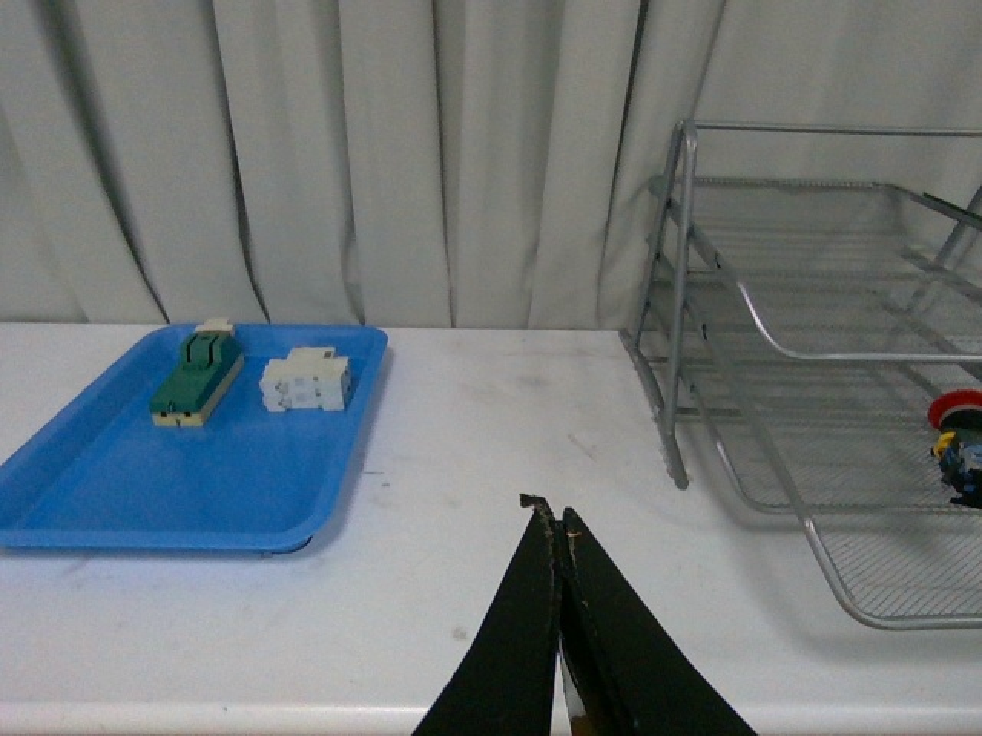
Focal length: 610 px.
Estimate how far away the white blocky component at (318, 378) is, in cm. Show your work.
Real span ≈ 8.3 cm
Edge pixels: (261, 380), (350, 378)
Span in the image = sqrt((350 - 261)^2 + (380 - 378)^2) = 89 px
Depth = focal length * real span / span in the image = 610 * 8.3 / 89 = 56.9 cm
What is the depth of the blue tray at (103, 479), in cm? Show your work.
Real span ≈ 26.6 cm
Edge pixels: (38, 435), (355, 439)
Span in the image = sqrt((355 - 38)^2 + (439 - 435)^2) = 317 px
Depth = focal length * real span / span in the image = 610 * 26.6 / 317 = 51.2 cm
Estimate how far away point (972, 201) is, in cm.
59.1
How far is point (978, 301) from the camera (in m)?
0.54
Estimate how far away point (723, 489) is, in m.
0.51
